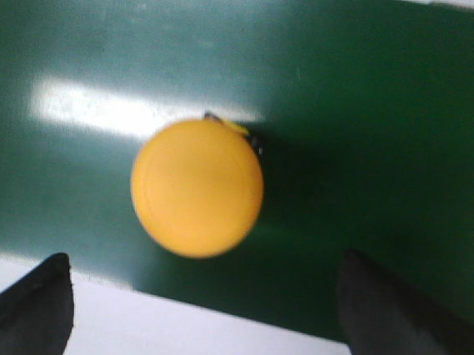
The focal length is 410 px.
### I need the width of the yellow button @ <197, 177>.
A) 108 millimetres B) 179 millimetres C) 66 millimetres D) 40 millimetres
D) 40 millimetres

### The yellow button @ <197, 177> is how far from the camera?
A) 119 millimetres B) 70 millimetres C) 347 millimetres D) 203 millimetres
A) 119 millimetres

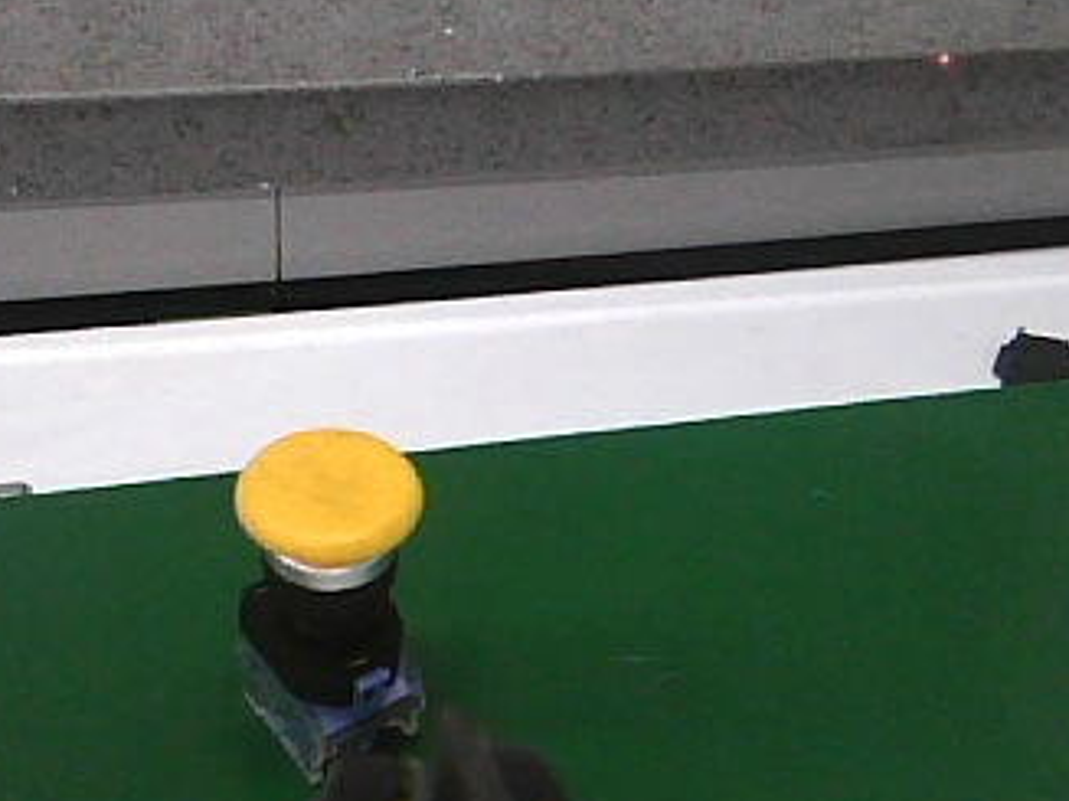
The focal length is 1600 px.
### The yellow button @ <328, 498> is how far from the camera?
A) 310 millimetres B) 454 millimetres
A) 310 millimetres

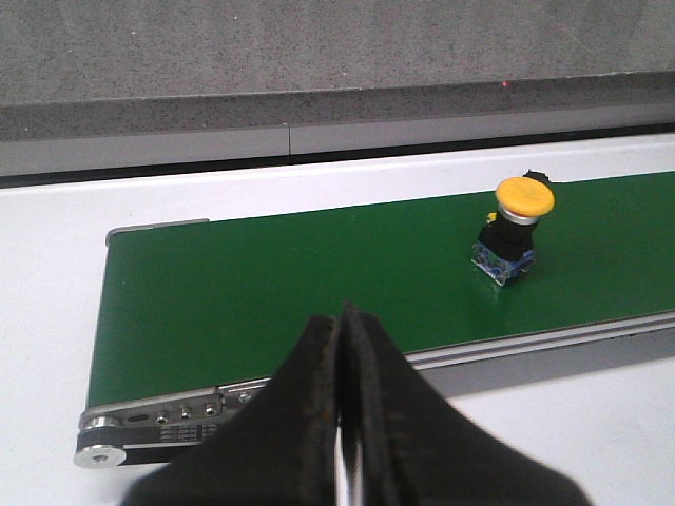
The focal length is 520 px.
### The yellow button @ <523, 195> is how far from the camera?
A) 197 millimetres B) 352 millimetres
B) 352 millimetres

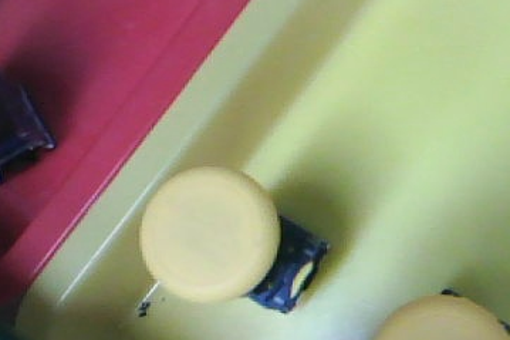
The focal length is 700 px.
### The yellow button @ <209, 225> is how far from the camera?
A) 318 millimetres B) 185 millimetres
B) 185 millimetres

